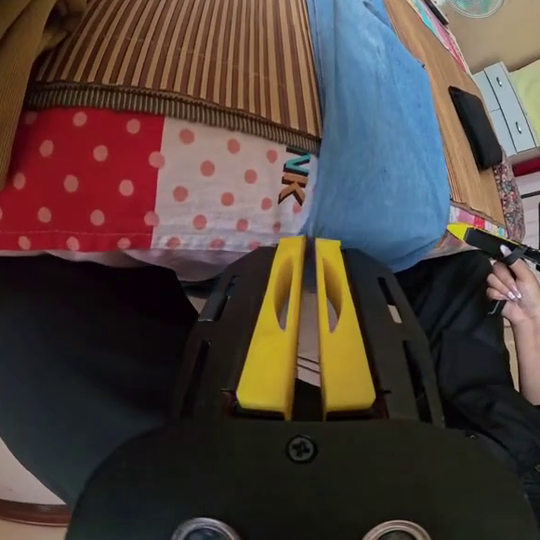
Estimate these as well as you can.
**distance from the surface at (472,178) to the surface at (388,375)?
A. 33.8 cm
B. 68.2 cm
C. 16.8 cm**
B

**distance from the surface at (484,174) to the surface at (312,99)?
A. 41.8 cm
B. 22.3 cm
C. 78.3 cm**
C

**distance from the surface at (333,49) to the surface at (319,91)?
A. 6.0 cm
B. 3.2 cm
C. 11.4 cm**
A

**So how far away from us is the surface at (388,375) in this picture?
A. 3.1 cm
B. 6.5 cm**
B

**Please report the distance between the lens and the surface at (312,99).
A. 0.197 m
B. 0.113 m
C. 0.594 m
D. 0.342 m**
A

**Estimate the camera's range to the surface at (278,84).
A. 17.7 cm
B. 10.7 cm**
A

